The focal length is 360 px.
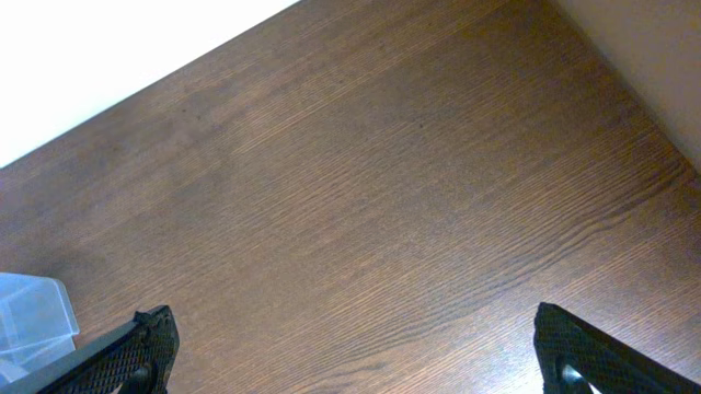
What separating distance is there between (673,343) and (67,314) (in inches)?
24.02

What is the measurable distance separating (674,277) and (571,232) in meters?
0.098

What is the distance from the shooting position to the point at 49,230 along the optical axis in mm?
420

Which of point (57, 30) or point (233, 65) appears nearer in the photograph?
point (57, 30)

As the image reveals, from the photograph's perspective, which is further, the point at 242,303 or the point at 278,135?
the point at 278,135

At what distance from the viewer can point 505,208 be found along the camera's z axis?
36.9cm

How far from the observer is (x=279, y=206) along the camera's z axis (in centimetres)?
39.6

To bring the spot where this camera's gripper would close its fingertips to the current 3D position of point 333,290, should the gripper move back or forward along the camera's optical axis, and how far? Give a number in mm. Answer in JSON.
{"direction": "forward", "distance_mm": 275}

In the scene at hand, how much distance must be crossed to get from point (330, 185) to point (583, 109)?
289mm

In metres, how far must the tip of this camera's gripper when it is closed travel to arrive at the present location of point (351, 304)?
0.281

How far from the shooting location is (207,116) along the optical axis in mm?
432

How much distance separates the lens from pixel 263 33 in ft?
1.476

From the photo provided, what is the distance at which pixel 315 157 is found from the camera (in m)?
0.405

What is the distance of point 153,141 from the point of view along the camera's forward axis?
43.1 centimetres

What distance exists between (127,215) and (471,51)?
446 mm

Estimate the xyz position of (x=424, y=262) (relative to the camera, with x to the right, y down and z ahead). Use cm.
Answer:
(7.9, 6.9, 36.6)

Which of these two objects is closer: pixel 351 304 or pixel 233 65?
pixel 351 304

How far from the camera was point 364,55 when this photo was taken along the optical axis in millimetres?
428

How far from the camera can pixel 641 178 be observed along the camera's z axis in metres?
0.362

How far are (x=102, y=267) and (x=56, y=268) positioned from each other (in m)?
0.058

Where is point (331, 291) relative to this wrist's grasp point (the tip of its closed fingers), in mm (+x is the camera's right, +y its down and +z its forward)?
(-16, 65, 275)

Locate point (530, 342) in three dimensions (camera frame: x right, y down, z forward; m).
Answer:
(0.176, 0.141, 0.338)

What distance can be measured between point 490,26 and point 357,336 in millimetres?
383

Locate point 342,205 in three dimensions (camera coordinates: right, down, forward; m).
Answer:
(-0.005, 0.010, 0.389)

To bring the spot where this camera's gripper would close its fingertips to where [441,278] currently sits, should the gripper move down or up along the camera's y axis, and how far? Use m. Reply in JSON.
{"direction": "down", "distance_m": 0.049}
